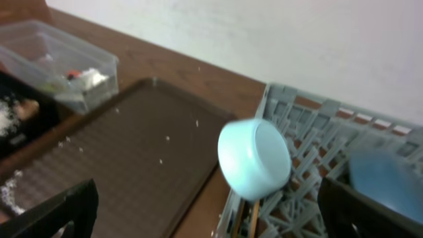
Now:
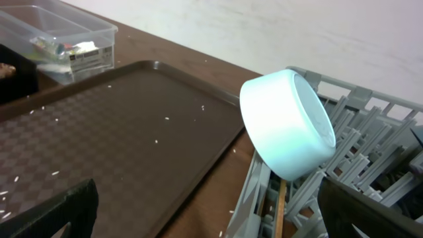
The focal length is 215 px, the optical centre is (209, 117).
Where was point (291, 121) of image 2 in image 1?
[251, 168]
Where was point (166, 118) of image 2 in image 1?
[167, 138]
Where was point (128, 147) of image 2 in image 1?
[139, 169]
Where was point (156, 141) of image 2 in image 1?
[160, 161]
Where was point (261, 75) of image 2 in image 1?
[250, 78]
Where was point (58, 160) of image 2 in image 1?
hidden
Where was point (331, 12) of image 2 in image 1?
[309, 25]
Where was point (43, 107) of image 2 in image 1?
[67, 138]
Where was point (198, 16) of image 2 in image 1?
[189, 26]
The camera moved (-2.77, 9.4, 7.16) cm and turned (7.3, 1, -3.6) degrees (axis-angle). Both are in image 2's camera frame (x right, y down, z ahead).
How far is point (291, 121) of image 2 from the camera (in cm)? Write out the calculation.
In image 1: (251, 168)
Lens distortion: small
Without the rotation = (251, 168) rotated by (-7.3, -1, 3.6) degrees = (244, 200)
Disparity in y = 200 - 121 = 79 px
Pixels from centre = 200 - 117 = 83 px
Depth = (focal length · move down - pixels from centre · move ahead) / disparity = (215 · 9.4 - 83 · 7.16) / 79 = (2021 - 594.28) / 79 = 1426.72 / 79 = 18.1 cm
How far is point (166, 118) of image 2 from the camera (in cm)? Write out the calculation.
In image 1: (167, 138)
Lens distortion: small
Without the rotation = (167, 138) rotated by (-7.3, -1, 3.6) degrees = (160, 163)
Disparity in y = 163 - 118 = 45 px
Pixels from centre = 163 - 117 = 46 px
Depth = (focal length · move down - pixels from centre · move ahead) / disparity = (215 · 9.4 - 46 · 7.16) / 45 = (2021 - 329.36) / 45 = 1691.64 / 45 = 37.6 cm
